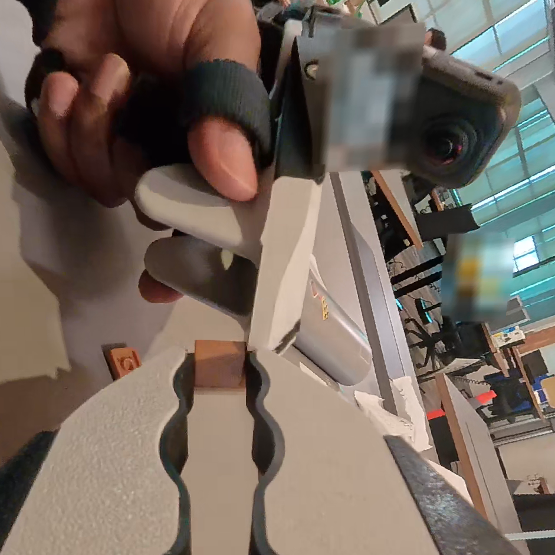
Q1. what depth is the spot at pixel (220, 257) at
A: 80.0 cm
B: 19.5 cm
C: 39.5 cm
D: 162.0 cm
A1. B

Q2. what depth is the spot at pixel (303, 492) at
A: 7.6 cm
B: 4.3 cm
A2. A

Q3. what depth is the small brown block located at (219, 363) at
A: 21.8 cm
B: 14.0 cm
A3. B

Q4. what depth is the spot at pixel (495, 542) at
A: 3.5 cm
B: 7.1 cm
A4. B

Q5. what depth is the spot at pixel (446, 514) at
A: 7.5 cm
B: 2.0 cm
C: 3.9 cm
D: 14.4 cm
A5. A

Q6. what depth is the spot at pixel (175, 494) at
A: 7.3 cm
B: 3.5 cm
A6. A

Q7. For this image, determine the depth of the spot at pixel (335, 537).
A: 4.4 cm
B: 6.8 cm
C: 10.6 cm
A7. B

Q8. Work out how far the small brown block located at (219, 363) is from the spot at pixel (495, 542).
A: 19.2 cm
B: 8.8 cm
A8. B

